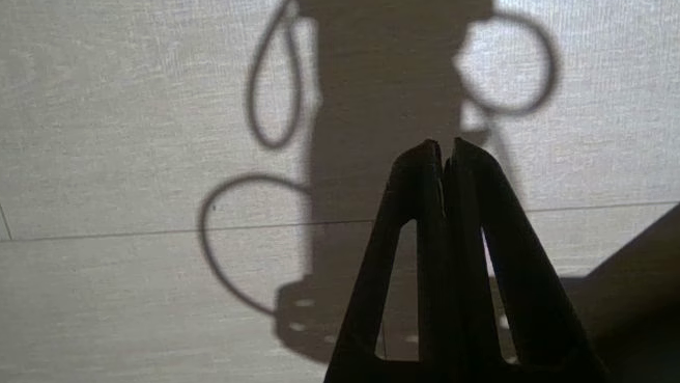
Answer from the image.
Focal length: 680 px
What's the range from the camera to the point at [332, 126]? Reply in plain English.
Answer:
The camera sees the point at [332, 126] at a depth of 48.0 cm.
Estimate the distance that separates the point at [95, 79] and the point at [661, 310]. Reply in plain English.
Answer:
A straight line from the point at [95, 79] to the point at [661, 310] would be 45.4 cm long.
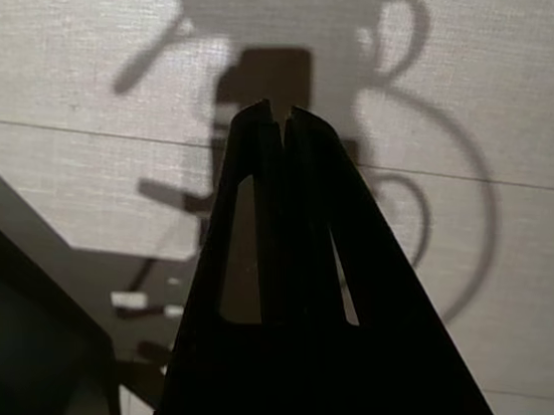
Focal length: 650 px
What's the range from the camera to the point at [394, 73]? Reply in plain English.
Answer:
The camera sees the point at [394, 73] at a depth of 43.0 cm.
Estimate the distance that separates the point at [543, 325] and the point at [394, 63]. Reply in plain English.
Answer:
A straight line from the point at [543, 325] to the point at [394, 63] would be 25.7 cm long.
